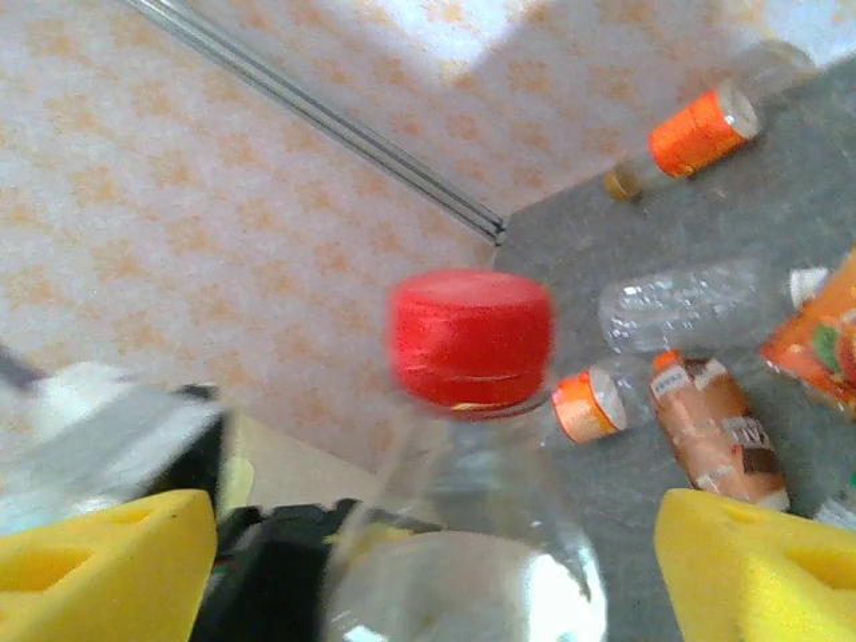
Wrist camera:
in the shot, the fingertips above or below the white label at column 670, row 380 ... Below.
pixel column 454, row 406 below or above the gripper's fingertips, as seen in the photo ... Above.
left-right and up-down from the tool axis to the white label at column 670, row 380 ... Right 17 centimetres, down 13 centimetres.
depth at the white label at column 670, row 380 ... 37 centimetres.
